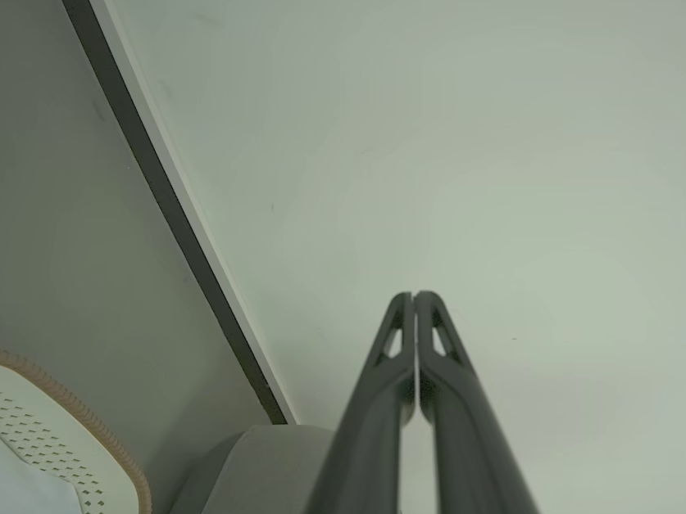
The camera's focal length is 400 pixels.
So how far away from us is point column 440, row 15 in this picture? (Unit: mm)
I'd say 507 mm.
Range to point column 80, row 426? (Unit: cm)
Point column 80, row 426 sits about 41.7 cm away.
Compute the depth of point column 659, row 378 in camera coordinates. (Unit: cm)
It's about 72.3 cm away.
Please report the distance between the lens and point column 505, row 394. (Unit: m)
Roughly 0.827 m.
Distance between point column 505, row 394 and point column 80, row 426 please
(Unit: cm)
74.9 cm
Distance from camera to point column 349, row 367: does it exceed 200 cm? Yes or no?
No.
